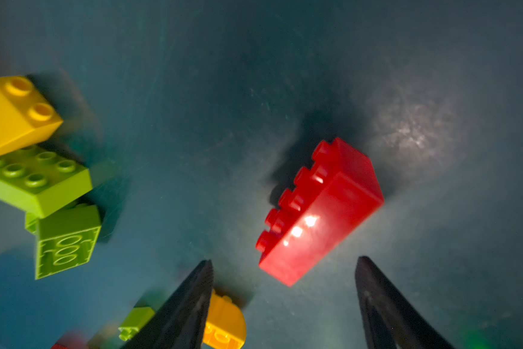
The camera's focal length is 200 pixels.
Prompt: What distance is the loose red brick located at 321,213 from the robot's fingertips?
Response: 3.9 centimetres.

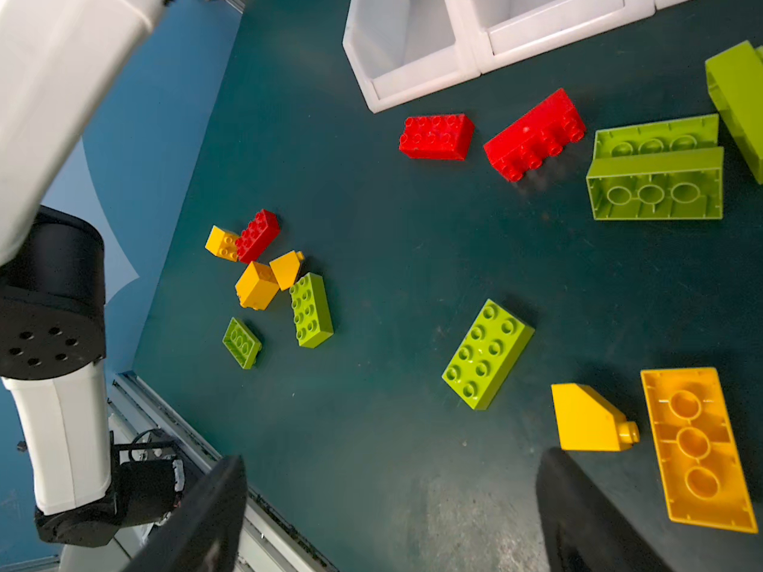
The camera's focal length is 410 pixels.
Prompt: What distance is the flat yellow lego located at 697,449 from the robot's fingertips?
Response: 18.4 centimetres.

